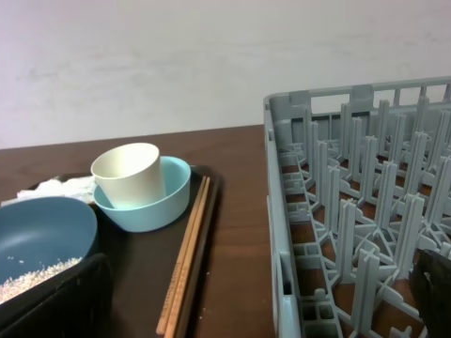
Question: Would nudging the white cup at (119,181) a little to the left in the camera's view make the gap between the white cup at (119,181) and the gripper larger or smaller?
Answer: Larger.

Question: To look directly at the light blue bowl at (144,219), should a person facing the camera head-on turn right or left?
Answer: Right.

